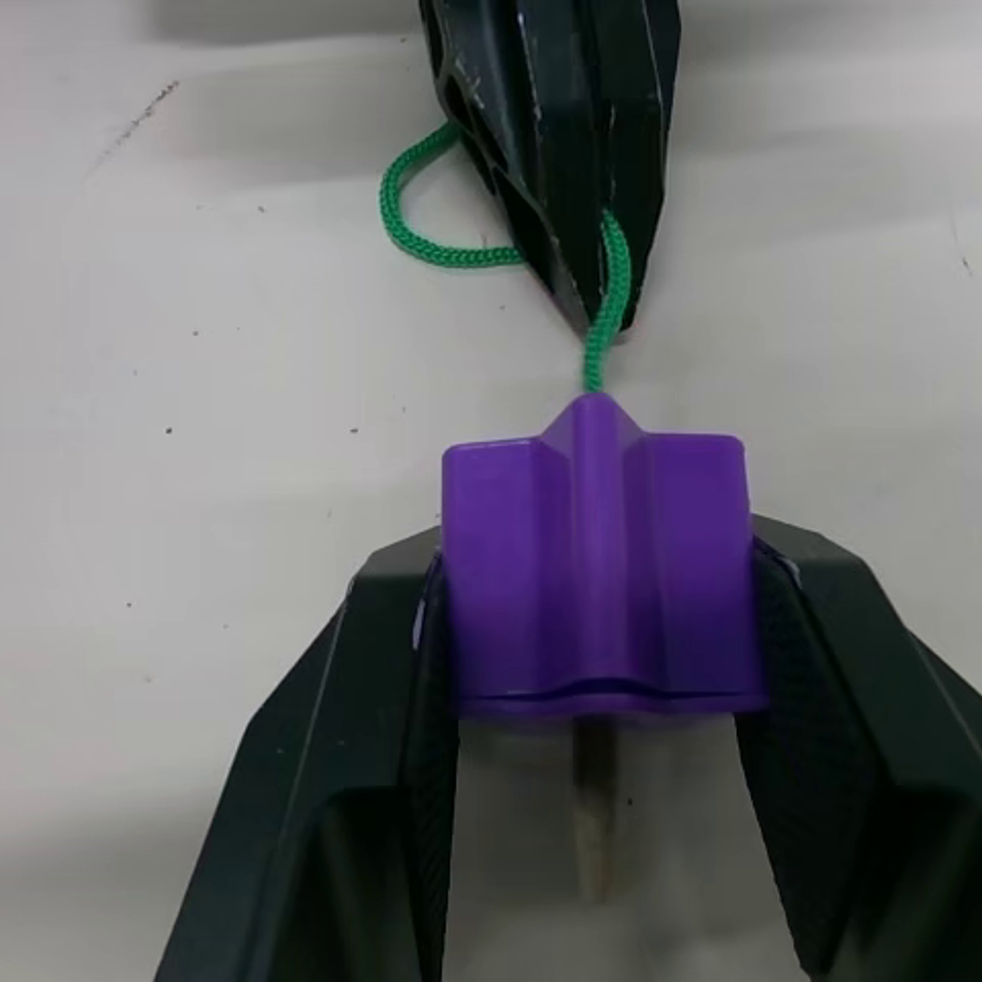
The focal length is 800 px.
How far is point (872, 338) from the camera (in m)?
0.114
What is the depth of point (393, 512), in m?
0.101
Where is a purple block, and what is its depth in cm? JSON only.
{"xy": [596, 532], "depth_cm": 7.5}
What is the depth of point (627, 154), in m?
0.105
